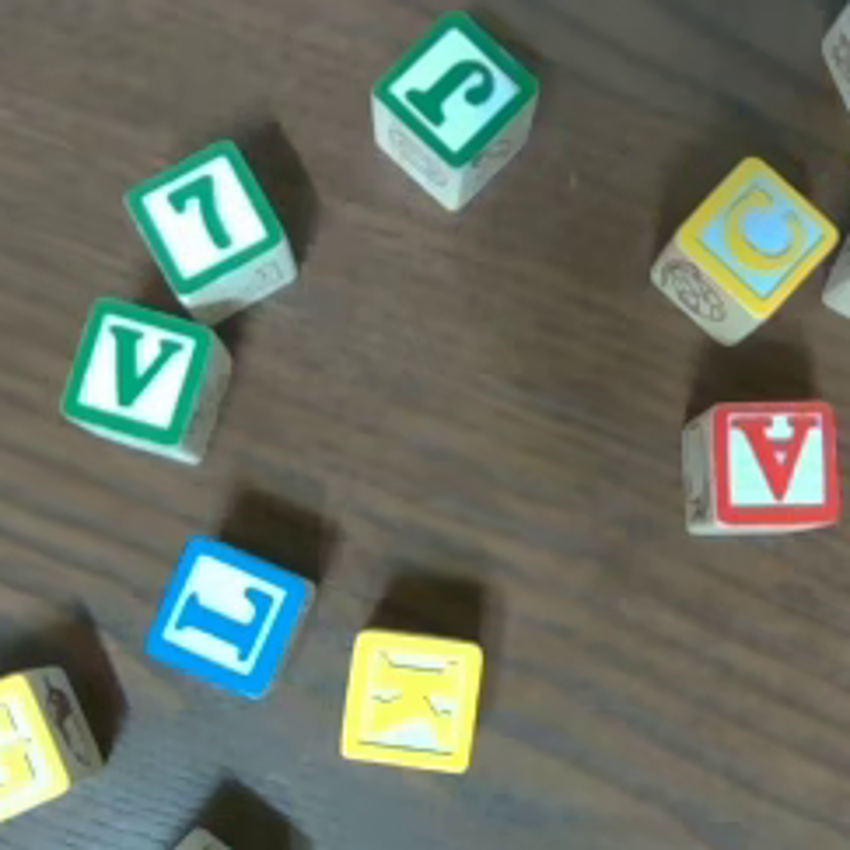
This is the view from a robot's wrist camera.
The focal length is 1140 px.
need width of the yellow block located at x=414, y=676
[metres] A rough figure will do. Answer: Around 0.03 metres, I'd say.
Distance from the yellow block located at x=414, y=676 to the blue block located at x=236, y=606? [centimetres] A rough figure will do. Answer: The distance is about 4 centimetres.
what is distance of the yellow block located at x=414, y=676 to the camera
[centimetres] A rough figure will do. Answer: It's about 26 centimetres away.
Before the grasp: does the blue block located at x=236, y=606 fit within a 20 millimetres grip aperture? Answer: nope
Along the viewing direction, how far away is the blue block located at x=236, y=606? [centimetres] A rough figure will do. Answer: I'd estimate 27 centimetres.
